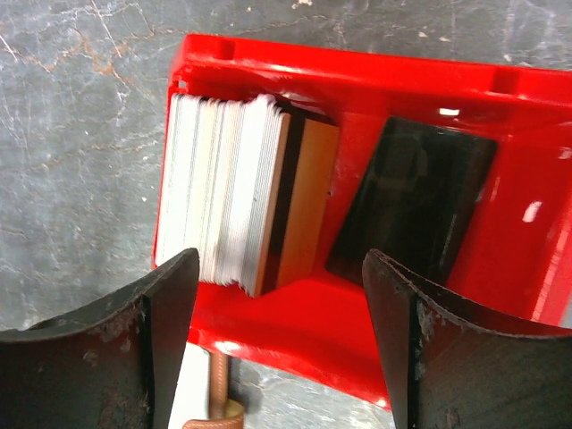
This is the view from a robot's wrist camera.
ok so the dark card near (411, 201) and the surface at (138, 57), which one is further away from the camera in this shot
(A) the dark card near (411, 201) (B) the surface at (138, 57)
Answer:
B
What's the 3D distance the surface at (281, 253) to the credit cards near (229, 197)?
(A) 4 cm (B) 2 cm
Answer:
A
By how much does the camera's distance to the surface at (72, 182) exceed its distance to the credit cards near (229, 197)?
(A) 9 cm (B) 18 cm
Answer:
A
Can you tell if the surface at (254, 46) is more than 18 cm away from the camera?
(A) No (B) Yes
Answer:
A
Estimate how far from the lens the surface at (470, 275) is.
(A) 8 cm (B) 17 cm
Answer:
B
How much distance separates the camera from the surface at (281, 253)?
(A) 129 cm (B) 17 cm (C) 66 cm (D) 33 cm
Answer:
B
